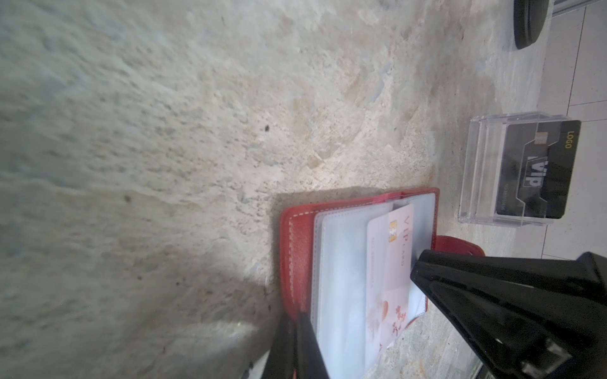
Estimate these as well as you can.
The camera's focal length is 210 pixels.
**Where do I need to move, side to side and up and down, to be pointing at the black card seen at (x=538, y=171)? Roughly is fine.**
right 25 centimeters, up 2 centimeters

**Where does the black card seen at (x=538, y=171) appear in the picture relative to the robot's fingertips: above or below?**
above

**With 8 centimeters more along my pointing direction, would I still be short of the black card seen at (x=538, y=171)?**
yes

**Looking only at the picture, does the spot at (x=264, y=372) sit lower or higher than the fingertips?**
lower

